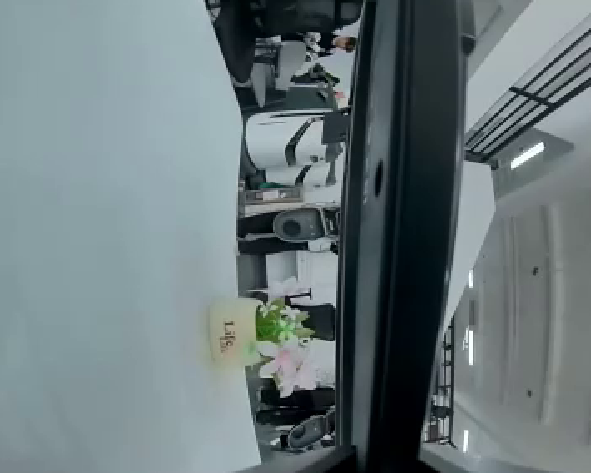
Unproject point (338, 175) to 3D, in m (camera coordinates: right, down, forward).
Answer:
(0.519, -0.779, 3.260)

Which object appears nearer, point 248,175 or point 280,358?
point 280,358

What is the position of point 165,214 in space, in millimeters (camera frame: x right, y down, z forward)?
(-154, -32, 310)

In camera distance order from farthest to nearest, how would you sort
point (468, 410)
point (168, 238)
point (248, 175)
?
point (468, 410) > point (248, 175) > point (168, 238)

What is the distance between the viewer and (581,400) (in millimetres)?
1906

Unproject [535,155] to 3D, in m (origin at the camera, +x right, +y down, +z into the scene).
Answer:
(4.302, -1.944, 3.570)

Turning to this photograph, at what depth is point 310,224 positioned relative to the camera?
88.59 inches

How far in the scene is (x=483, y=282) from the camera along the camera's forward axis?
5411 mm

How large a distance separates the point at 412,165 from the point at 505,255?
6824 millimetres

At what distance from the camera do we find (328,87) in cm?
229.5

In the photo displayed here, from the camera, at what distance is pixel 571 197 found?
3.149 m

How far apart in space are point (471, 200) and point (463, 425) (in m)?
6.533

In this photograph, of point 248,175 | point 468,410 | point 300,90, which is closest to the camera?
point 300,90

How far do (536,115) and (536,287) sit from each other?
12.210 feet

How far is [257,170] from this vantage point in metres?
2.748

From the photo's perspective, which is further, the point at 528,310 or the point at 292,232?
the point at 528,310

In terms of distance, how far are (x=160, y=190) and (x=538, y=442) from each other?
676.7 centimetres

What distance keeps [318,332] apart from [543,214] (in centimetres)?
528.5

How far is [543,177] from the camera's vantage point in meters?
3.042

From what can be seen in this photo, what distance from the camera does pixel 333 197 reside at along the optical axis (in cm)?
317.7

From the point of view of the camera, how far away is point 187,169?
37.1 centimetres

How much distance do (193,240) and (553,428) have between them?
6405 millimetres

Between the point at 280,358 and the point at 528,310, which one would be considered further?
the point at 528,310
